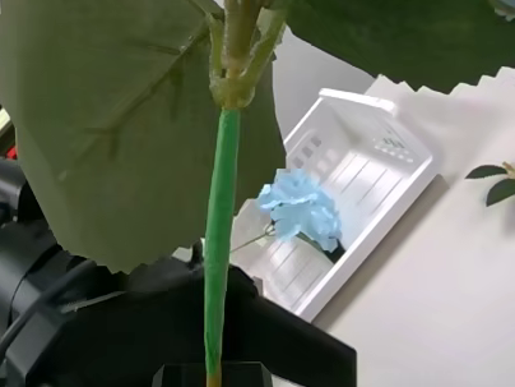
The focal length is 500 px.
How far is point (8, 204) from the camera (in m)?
0.294
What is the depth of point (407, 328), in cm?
55.0
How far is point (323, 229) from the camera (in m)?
0.731
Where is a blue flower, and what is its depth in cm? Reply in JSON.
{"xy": [301, 211], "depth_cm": 72.4}
